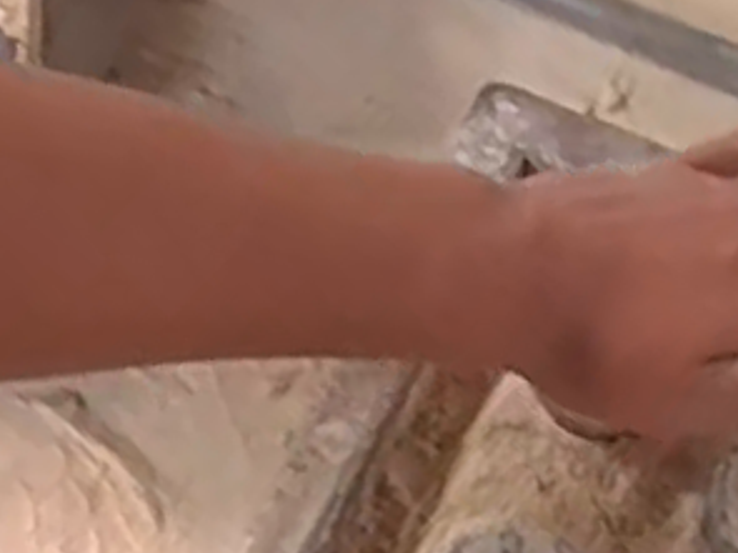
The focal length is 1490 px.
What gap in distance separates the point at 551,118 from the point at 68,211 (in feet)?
0.768

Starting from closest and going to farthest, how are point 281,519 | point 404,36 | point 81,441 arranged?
point 281,519, point 81,441, point 404,36

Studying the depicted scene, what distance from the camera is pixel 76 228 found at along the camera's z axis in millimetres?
302

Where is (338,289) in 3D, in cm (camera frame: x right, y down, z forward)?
(-0.7, 0.3, 34.9)

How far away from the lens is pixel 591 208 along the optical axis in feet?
1.344

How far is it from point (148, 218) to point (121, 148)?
18 millimetres

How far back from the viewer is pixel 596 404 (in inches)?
15.67

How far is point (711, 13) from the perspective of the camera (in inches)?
25.00

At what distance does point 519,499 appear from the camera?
479mm

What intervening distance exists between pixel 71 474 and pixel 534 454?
19.8 centimetres

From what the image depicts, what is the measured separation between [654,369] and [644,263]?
29 millimetres

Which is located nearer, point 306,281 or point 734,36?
point 306,281

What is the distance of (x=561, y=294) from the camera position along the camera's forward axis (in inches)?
15.09

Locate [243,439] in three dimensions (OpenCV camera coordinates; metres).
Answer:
(-0.048, 0.063, 0.583)

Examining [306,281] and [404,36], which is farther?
[404,36]

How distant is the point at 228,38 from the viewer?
664 mm

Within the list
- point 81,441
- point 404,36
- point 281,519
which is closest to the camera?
point 281,519

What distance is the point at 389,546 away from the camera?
47.1 cm

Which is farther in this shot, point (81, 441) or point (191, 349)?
point (81, 441)

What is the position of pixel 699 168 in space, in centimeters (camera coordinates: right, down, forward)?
(9.9, -3.2, 44.2)

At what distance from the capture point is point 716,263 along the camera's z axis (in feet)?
1.323

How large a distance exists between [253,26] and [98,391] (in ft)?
0.579
